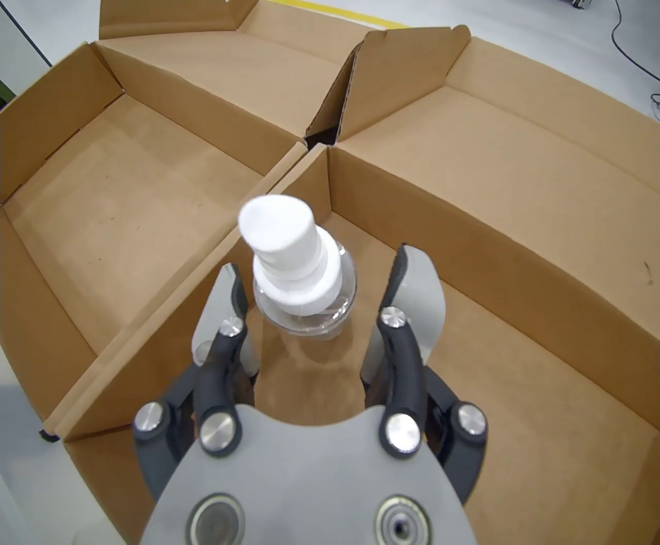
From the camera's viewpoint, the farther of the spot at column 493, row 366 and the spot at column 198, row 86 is the spot at column 198, row 86.
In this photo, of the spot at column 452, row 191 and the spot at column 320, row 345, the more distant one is the spot at column 320, row 345.
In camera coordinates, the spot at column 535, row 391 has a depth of 14.8cm.
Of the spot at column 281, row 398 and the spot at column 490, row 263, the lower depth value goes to the spot at column 490, row 263.
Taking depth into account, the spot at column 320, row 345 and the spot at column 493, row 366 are 11.8cm apart.
